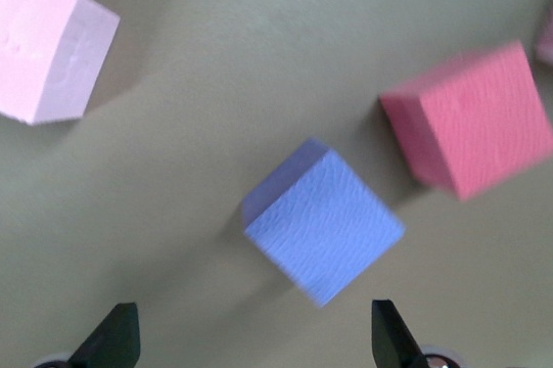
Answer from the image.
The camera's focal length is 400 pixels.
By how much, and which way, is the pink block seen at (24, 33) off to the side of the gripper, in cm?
left: 10.3 centimeters
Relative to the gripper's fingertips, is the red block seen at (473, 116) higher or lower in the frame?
higher
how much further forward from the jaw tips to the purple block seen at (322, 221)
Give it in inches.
1.6 inches
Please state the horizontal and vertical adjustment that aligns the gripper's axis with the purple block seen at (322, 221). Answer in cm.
right: 3.2 centimeters; up: 2.6 centimeters
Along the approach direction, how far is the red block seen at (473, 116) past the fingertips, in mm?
46 millimeters
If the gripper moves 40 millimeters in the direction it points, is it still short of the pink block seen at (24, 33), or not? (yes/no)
no
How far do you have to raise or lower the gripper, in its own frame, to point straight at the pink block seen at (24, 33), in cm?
up: 11.5 centimeters
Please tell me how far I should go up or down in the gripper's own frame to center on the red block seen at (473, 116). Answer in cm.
up: 7.9 centimeters
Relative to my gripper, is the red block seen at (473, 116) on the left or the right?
right
